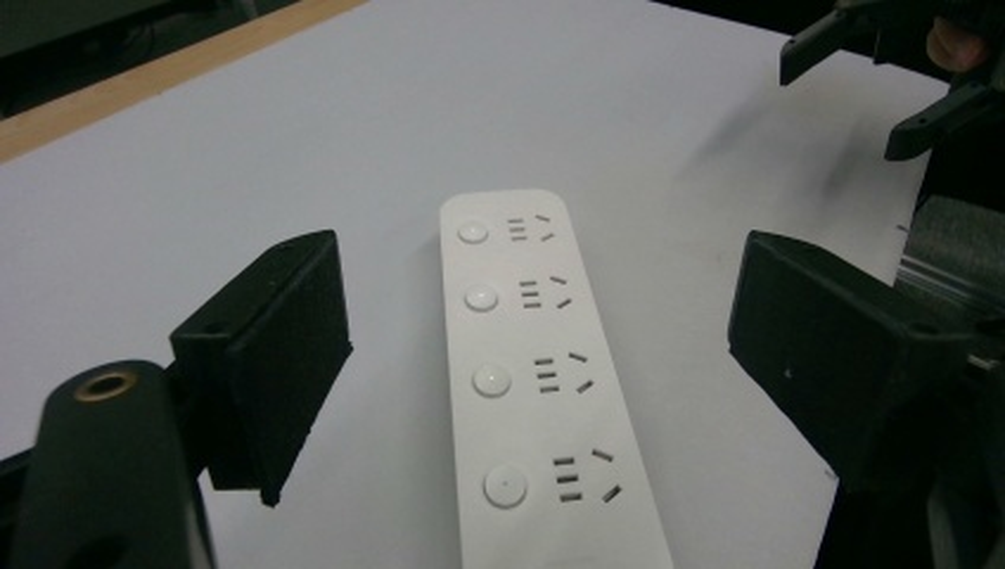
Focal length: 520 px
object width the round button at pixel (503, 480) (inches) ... 0.6
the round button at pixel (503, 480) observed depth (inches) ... 7.1
